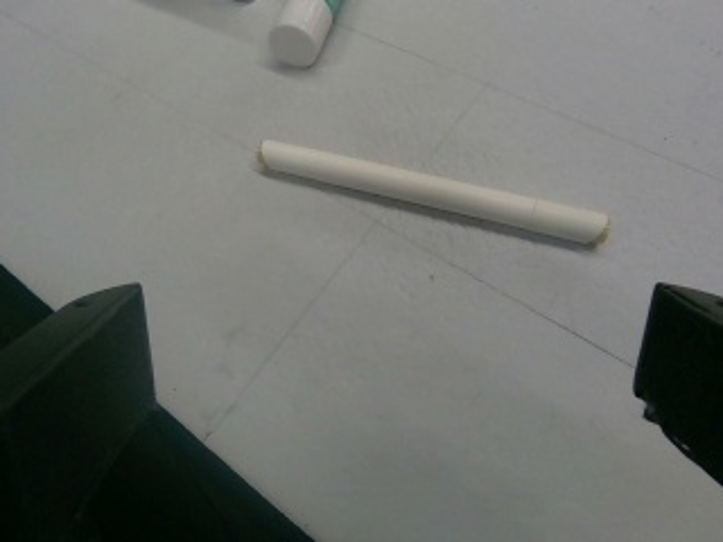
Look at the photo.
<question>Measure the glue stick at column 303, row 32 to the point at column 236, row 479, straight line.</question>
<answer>That's roughly 198 mm.</answer>
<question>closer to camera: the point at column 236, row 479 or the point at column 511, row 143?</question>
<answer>Going with the point at column 236, row 479.</answer>
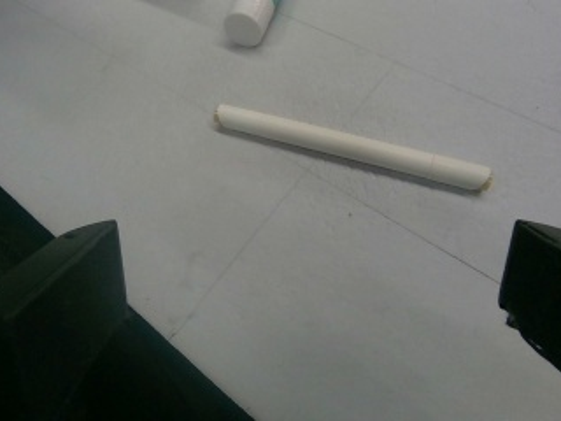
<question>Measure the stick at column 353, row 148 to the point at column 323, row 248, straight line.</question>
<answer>That's roughly 55 mm.</answer>
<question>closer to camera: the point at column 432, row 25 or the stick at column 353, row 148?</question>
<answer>Going with the stick at column 353, row 148.</answer>
